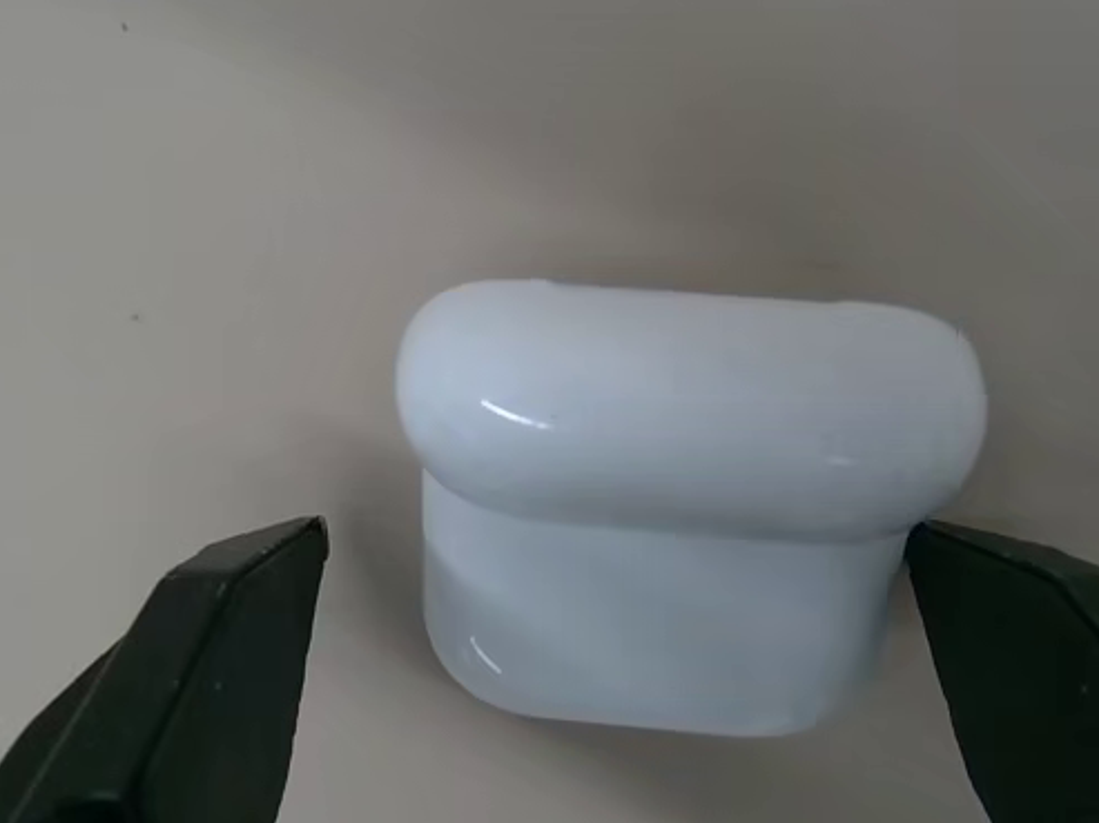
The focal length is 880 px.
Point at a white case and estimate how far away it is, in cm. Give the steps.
Position in the image: (687, 514)
Opposite edges: (423, 495), (912, 527)
Span in pixels = sqrt((912 - 423)^2 + (527 - 495)^2) = 490 px
Actual span: about 4.7 cm
Distance from the camera = focal length * actual span / span in pixels = 880 * 4.7 / 490 = 8.4 cm
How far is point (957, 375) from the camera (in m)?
0.074
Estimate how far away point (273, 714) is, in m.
0.080
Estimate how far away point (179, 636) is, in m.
0.069
